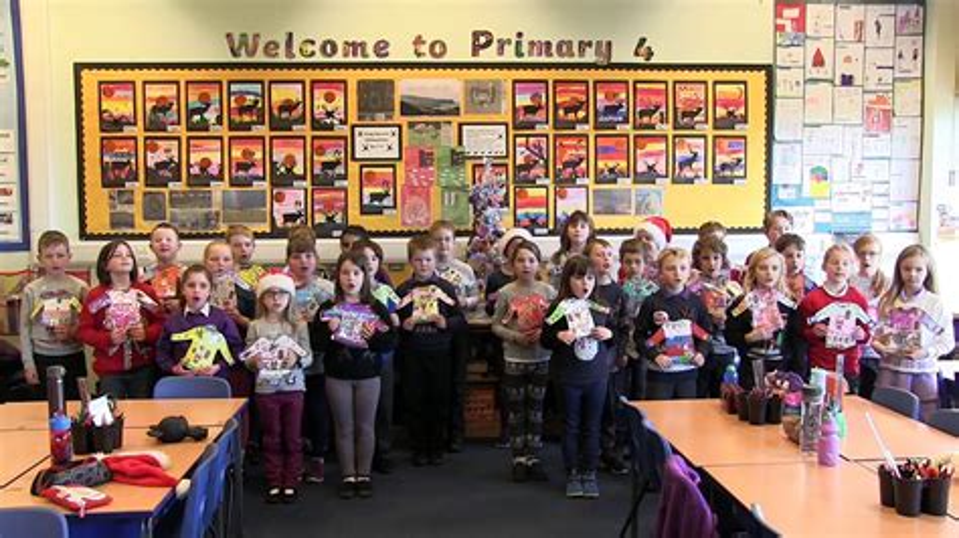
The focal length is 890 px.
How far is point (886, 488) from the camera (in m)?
2.688
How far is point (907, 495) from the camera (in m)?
2.602
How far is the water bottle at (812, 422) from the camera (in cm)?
324.2
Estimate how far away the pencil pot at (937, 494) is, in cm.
259.2
